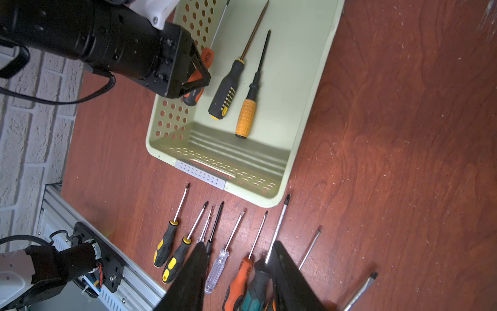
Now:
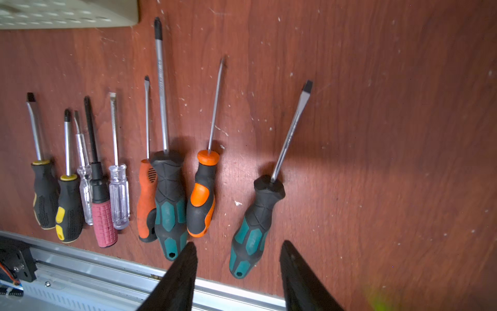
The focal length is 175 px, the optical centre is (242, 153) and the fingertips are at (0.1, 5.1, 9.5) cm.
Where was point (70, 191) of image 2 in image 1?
[184, 250]
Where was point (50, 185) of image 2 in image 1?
[172, 239]
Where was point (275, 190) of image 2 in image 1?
out of view
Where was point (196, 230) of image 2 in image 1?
out of view
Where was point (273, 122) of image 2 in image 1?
[343, 279]
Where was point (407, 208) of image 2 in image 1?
out of view
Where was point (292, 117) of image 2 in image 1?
[358, 287]
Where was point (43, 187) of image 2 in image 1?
[169, 239]
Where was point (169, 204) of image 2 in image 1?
[258, 301]
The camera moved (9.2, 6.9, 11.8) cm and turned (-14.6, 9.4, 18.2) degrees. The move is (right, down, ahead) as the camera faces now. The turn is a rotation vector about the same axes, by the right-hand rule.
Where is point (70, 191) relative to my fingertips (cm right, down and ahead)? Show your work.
Match in image 1: (184, 250)
Lens distortion: small
Without the rotation = (184, 250) rotated by (14.6, -9.4, -18.2) degrees = (185, 218)
Shift in x = 185 − 70 = 115 px
Pixels from centre = 185 − 242 = -57 px
Depth = (focal length × move right − pixels from centre × move ahead) / shift = (175 × 9.2 − (-57) × 11.8) / 115 = (1610 − (-672.6)) / 115 = 2282.6 / 115 = 19.8 cm
Right of the camera ≈ -19.6 cm
Down from the camera ≈ 4.0 cm
Offset = (right, down, depth) − fingertips = (-19.6, 4.0, 19.8) − (0.1, 5.1, 9.5) = (-19.7, -1.1, 10.3) cm
Between the fingers? no
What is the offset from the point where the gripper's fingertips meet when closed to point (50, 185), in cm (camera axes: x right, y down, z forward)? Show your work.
Match in image 1: (172, 239)
Lens distortion: small
Without the rotation = (172, 239) rotated by (14.6, -9.4, -18.2) degrees = (169, 214)
Shift in x = 169 − 50 = 119 px
Pixels from centre = 169 − 242 = -73 px
Depth = (focal length × move right − pixels from centre × move ahead) / shift = (175 × 9.2 − (-73) × 11.8) / 119 = (1610 − (-861.4)) / 119 = 2471.4 / 119 = 20.8 cm
Right of the camera ≈ -22.9 cm
Down from the camera ≈ 3.6 cm
Offset = (right, down, depth) − fingertips = (-22.9, 3.6, 20.8) − (0.1, 5.1, 9.5) = (-23.0, -1.5, 11.3) cm
Between the fingers? no
